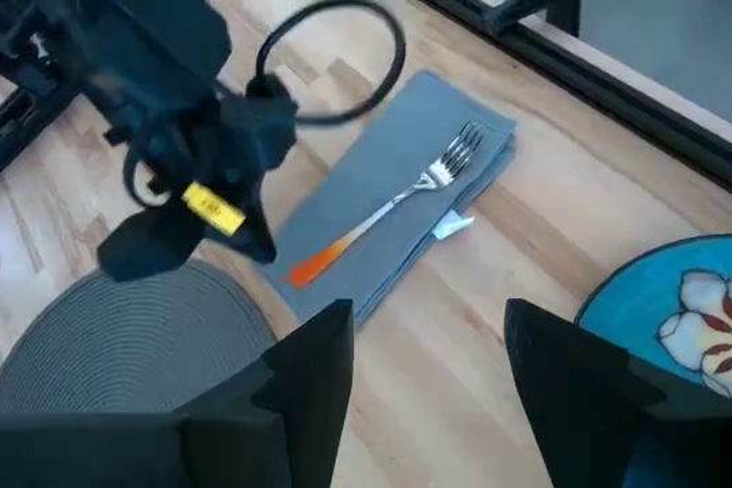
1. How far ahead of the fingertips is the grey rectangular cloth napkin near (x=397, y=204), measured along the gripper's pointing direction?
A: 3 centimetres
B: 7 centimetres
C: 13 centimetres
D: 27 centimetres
D: 27 centimetres
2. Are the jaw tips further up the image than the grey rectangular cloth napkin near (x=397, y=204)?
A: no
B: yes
A: no
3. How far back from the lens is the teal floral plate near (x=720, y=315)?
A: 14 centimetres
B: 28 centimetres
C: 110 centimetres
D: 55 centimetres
B: 28 centimetres
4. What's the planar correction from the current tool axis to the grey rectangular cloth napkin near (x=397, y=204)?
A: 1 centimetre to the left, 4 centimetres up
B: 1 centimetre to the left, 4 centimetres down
B: 1 centimetre to the left, 4 centimetres down
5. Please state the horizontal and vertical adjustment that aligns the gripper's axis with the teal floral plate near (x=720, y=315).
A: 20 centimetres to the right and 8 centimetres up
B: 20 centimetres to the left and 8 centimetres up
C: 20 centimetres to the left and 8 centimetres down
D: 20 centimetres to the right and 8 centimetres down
D: 20 centimetres to the right and 8 centimetres down
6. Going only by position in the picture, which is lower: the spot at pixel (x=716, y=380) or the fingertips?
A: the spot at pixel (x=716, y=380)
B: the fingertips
A: the spot at pixel (x=716, y=380)
